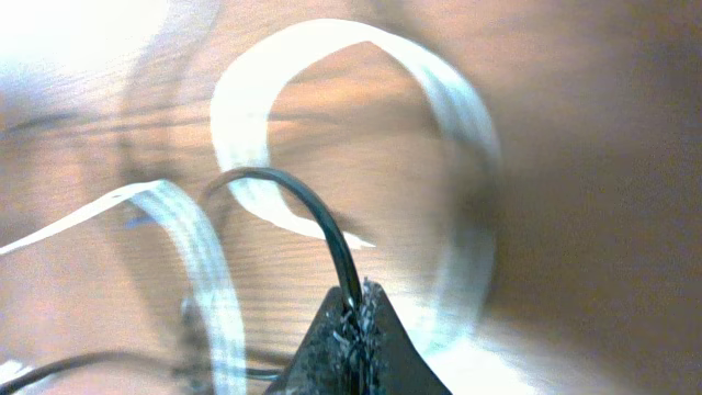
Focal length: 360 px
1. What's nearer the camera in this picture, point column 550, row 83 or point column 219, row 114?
point column 550, row 83
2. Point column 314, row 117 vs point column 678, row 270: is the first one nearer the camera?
No
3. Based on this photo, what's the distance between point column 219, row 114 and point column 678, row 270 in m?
0.227
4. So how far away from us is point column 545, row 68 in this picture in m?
0.141
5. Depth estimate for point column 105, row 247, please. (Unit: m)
0.249
